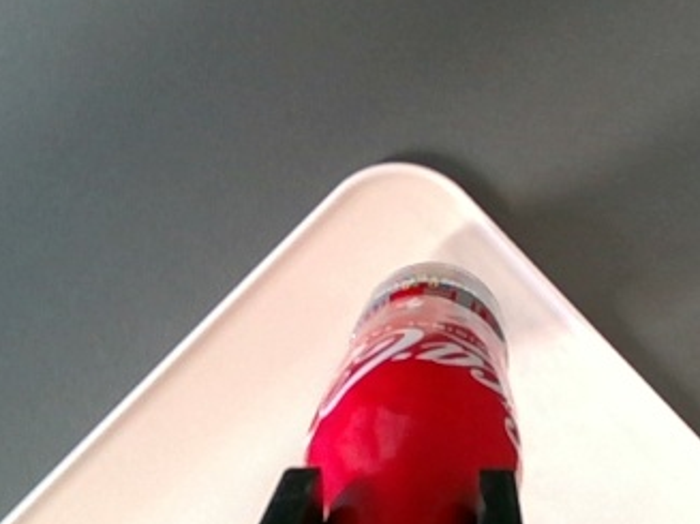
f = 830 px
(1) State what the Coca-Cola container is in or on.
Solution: The Coca-Cola container is in the white tray.
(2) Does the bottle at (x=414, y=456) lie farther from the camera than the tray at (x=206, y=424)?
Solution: No.
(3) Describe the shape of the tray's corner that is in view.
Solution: rounded
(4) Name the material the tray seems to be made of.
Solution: plastic
